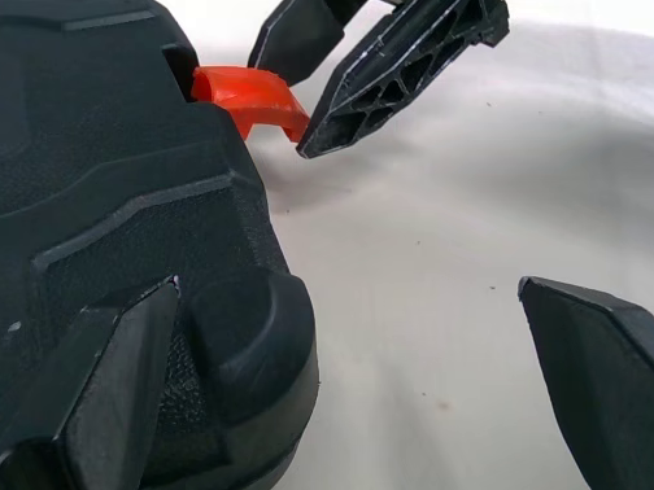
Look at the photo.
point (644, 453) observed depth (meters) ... 0.067
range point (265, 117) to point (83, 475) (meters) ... 0.136
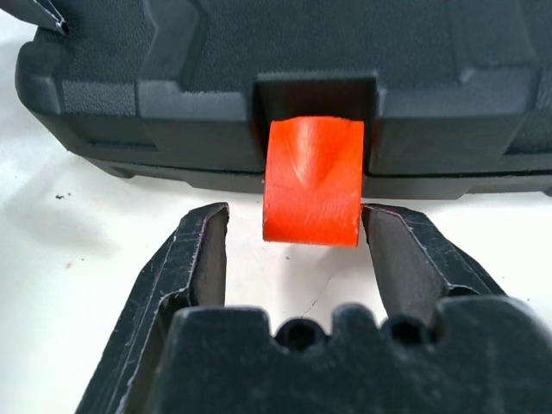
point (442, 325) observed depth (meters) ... 0.057
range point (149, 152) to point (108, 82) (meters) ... 0.028
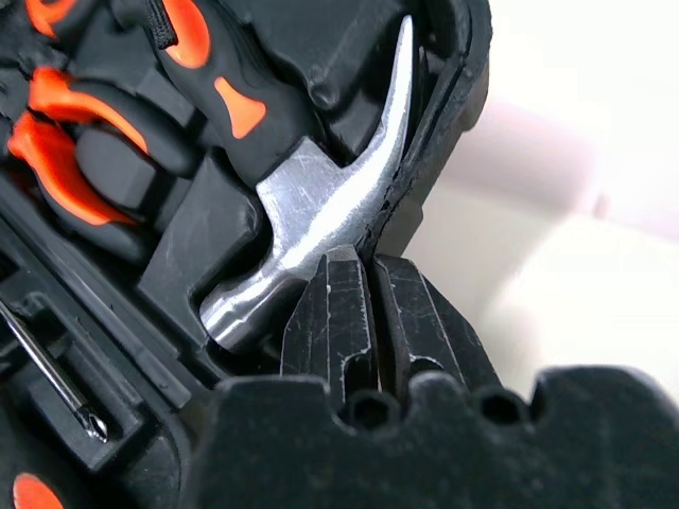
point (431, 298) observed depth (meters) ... 0.080
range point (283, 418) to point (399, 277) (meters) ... 0.040
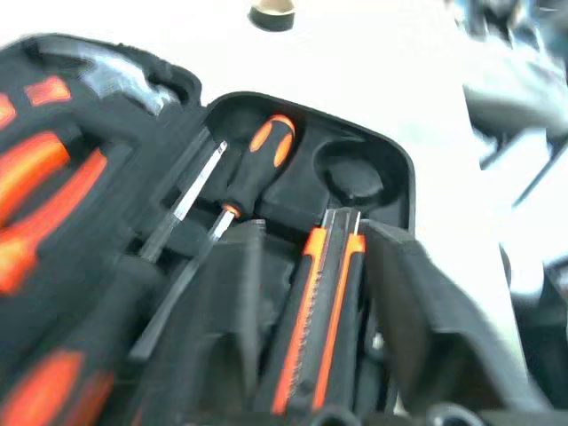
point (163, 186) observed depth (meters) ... 0.176
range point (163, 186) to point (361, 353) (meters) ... 0.121
